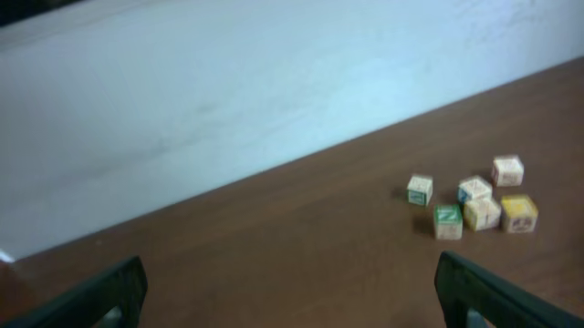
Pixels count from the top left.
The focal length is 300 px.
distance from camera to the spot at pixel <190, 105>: 54cm
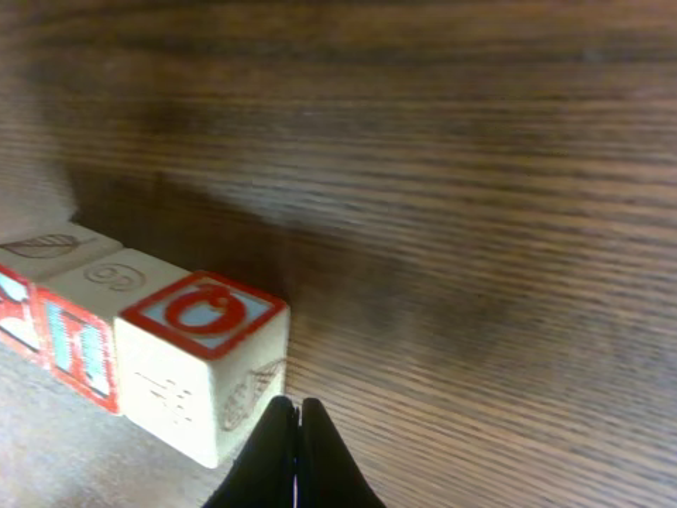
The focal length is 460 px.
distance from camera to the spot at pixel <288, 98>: 10cm
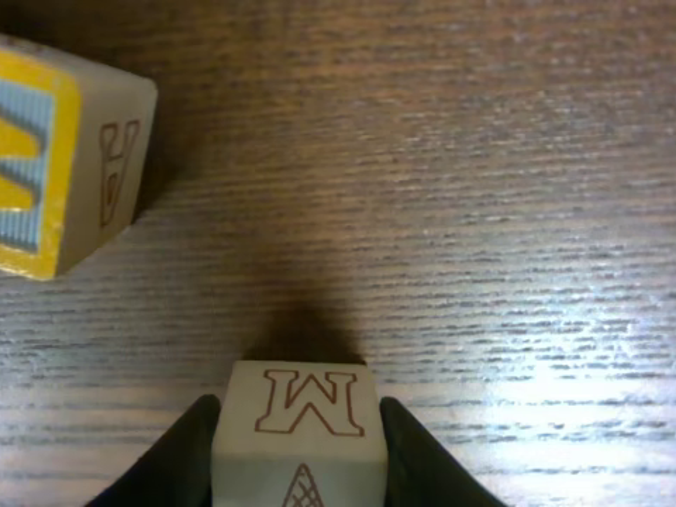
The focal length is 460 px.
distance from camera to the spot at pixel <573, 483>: 12cm
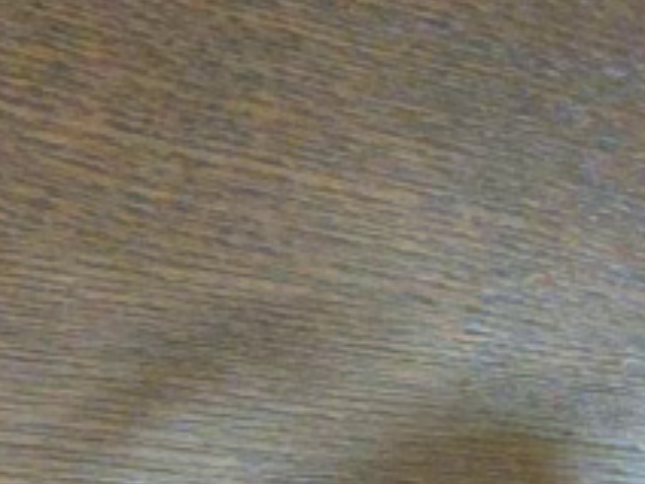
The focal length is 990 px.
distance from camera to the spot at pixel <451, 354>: 17cm
